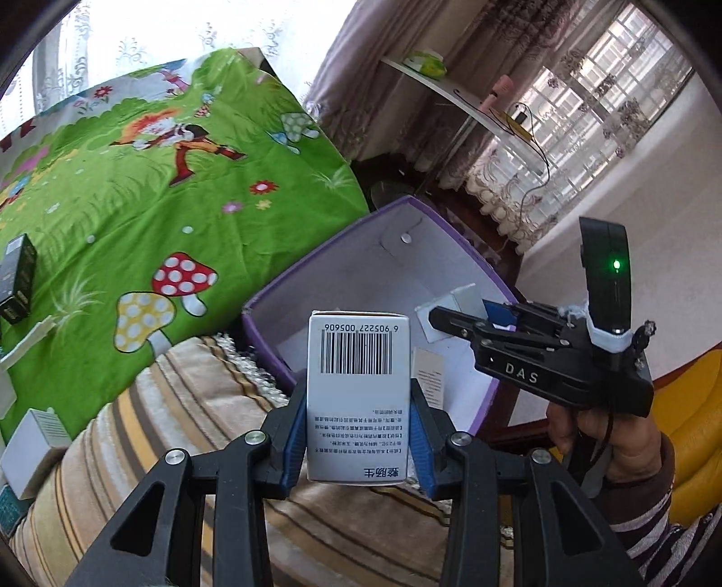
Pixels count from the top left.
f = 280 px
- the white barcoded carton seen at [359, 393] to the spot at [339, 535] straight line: 2.8 inches
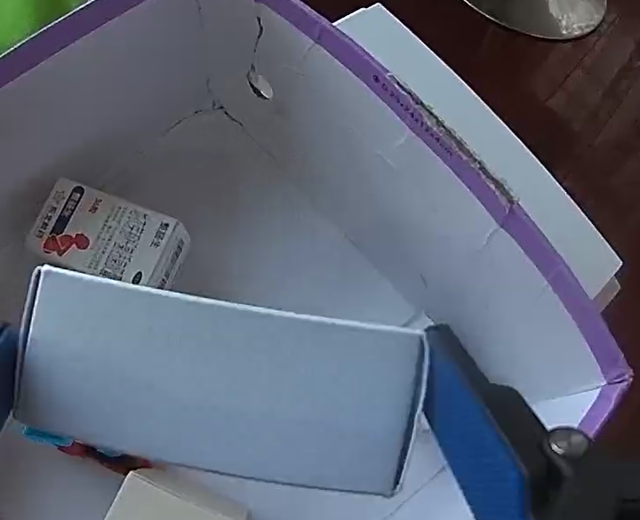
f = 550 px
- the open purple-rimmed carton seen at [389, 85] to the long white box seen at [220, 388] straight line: 5.0 inches
